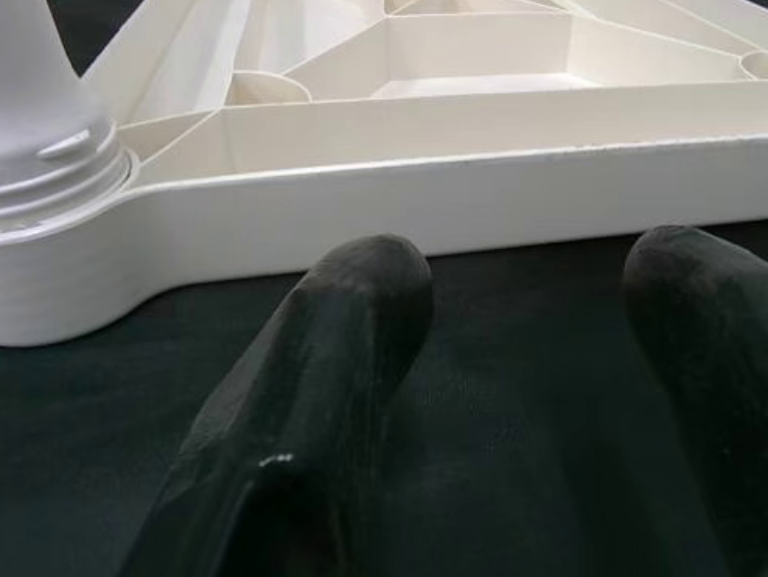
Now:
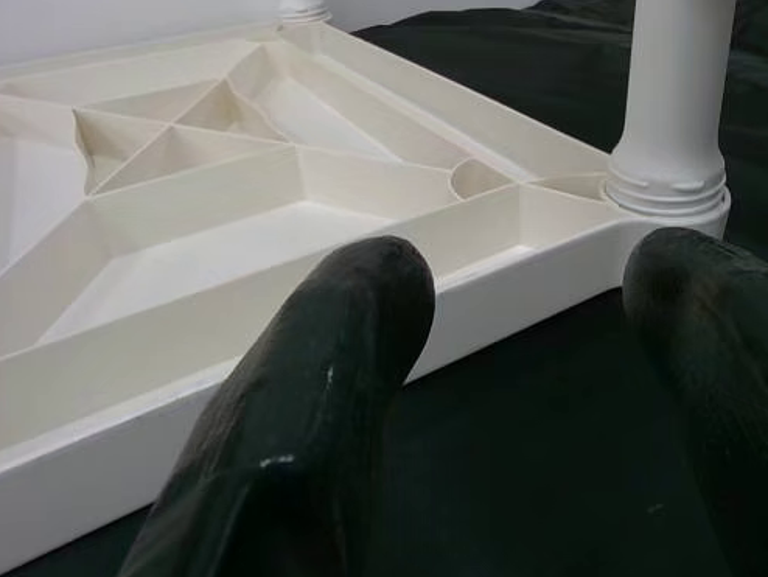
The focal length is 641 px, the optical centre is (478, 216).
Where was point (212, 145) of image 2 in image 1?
[487, 4]
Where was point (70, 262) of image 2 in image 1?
[366, 65]
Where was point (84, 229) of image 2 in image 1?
[379, 43]
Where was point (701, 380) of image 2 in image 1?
on the gripper
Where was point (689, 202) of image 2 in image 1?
out of view
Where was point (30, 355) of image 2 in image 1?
[359, 103]
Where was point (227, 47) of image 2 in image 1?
out of view
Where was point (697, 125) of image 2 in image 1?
out of view
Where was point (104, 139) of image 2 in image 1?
out of view
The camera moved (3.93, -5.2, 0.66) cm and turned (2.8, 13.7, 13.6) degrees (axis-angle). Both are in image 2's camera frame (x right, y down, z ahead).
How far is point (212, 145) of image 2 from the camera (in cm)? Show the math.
In image 1: (487, 4)
Lens distortion: small
Without the rotation = (487, 4) rotated by (-2.8, -13.7, -13.6) degrees = (286, 54)
Disparity in y = 54 - 145 = -91 px
Pixels from centre = 54 - 216 = -162 px
Depth = (focal length * move down - pixels from centre * move ahead) / disparity = (641 * (-5.2) - (-162) * 0.66) / (-91) = (-3333.2 - (-106.92)) / (-91) = -3226.28 / (-91) = 35.5 cm
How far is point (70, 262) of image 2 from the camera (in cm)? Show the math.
In image 1: (366, 65)
Lens distortion: small
Without the rotation = (366, 65) rotated by (-2.8, -13.7, -13.6) degrees = (169, 138)
Disparity in y = 138 - 262 = -124 px
Pixels from centre = 138 - 216 = -78 px
Depth = (focal length * move down - pixels from centre * move ahead) / disparity = (641 * (-5.2) - (-78) * 0.66) / (-124) = (-3333.2 - (-51.48)) / (-124) = -3281.72 / (-124) = 26.5 cm
